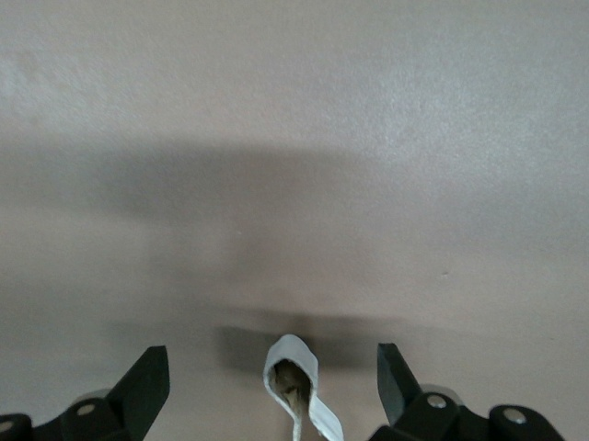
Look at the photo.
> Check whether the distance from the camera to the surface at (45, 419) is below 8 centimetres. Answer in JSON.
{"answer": false}
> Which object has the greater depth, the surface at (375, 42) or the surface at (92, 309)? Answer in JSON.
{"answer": "surface at (92, 309)"}
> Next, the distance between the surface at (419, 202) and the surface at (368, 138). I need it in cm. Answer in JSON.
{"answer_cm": 3.5}
